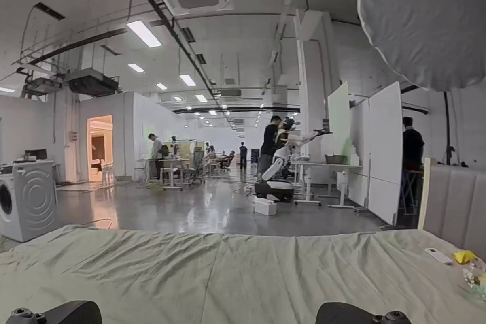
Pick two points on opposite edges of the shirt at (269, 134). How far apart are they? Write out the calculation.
Actual size ≈ 59.3 cm
Opposite edges: (266, 154), (272, 123)
Apparent size = sqrt((272 - 266)^2 + (154 - 123)^2) = 32 px
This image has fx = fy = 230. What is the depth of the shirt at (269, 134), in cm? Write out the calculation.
Distance = focal length * actual size / apparent size = 230 * 59.3 / 32 = 426.2 cm
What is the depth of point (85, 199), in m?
4.655
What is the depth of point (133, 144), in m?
6.853
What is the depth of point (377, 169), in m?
2.671
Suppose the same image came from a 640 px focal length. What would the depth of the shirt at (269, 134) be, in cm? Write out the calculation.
Distance = focal length * actual size / apparent size = 640 * 59.3 / 32 = 1186.0 cm
